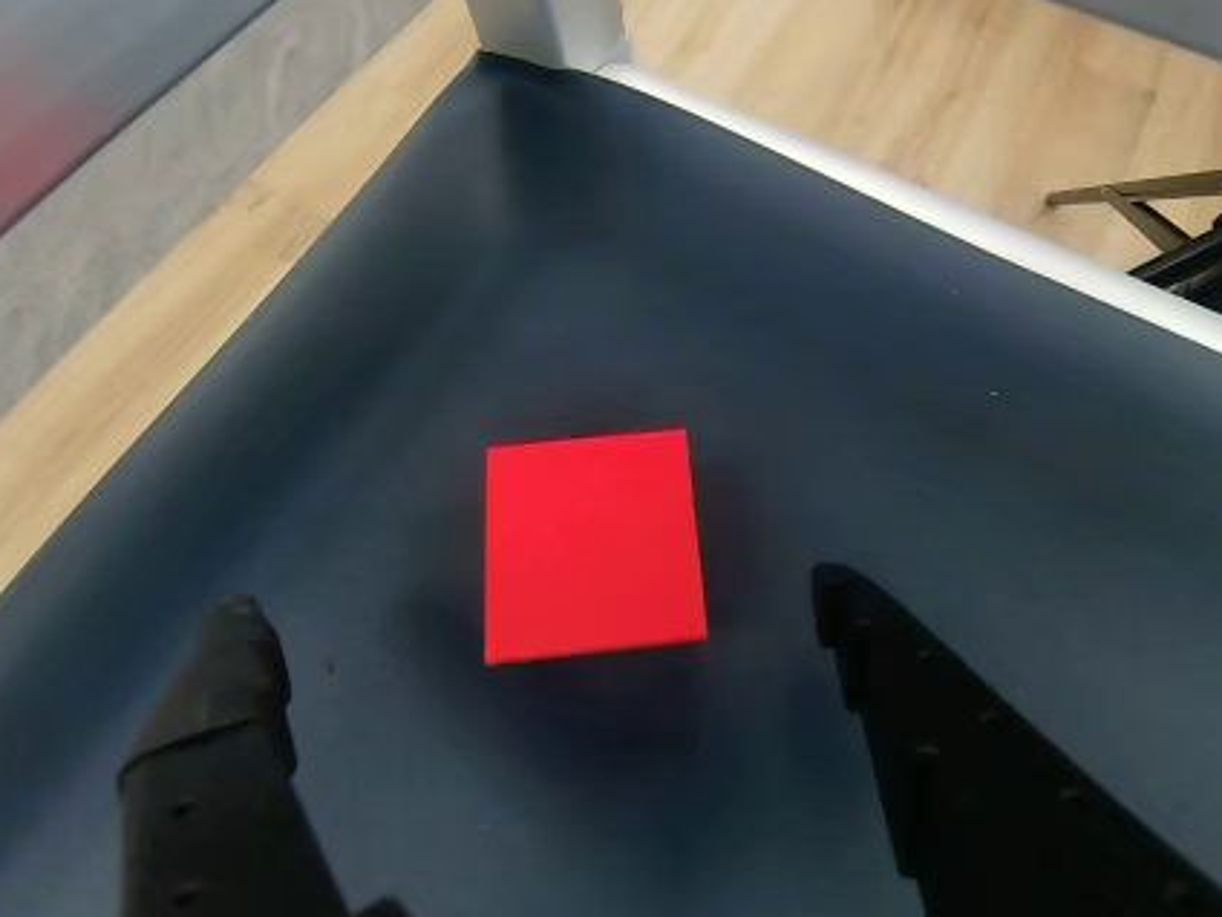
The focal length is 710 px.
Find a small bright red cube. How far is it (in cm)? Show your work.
Position in the image: (589, 520)
Endpoints: (575, 439), (597, 651)
Apparent size = √((597 − 575)² + (651 − 439)²) = 213 px
Actual size ≈ 2.9 cm
Distance = focal length × actual size / apparent size = 710 × 2.9 / 213 = 9.7 cm
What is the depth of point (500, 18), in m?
0.159
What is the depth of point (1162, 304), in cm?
14.4
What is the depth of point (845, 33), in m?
1.157
